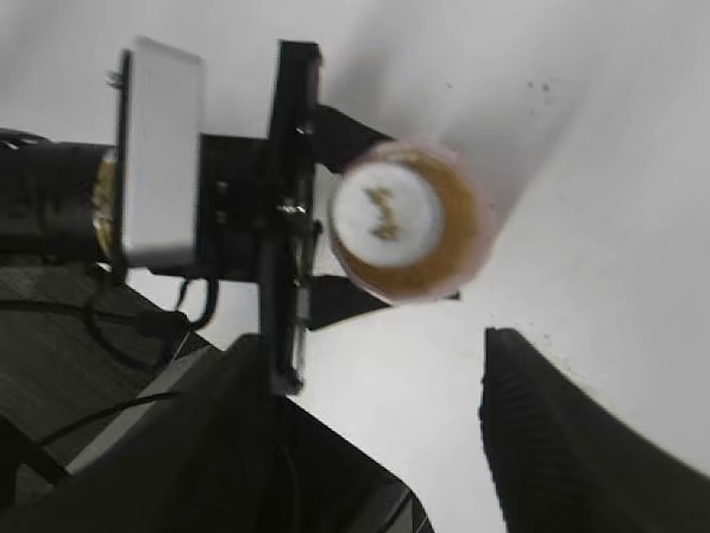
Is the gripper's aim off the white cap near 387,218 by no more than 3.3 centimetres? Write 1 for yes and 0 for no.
1
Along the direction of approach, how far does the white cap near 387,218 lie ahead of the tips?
The axial distance from the jaws to the white cap near 387,218 is 5.1 centimetres.
